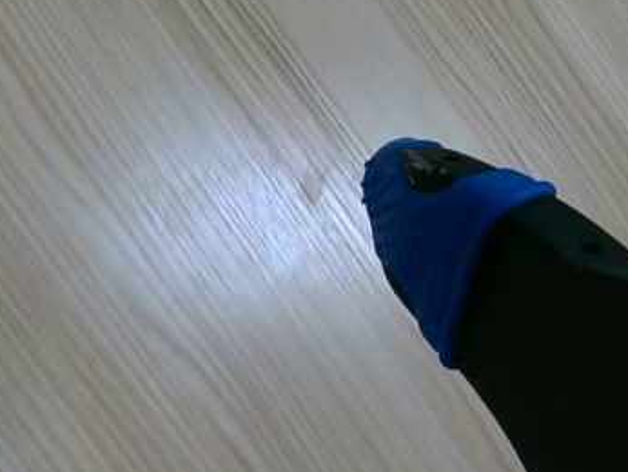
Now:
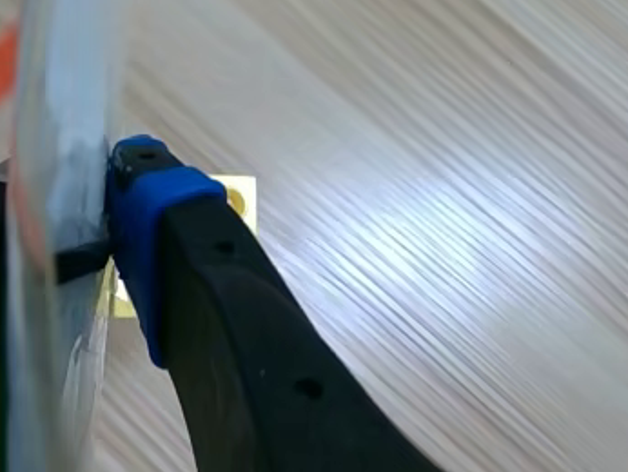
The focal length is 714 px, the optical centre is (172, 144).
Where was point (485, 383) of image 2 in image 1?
hidden
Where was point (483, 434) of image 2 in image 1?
hidden
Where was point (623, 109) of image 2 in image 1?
[552, 22]
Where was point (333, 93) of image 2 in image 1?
out of view
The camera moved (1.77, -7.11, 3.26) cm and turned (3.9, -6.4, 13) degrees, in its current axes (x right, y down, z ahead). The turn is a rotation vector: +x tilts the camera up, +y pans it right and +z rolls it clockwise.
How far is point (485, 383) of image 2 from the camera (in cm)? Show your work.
Same point in image 1: hidden, so can't triangulate
Estimated depth ≈ 26.7 cm
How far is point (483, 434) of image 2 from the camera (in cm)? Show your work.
Same point in image 1: hidden, so can't triangulate
Estimated depth ≈ 26.1 cm
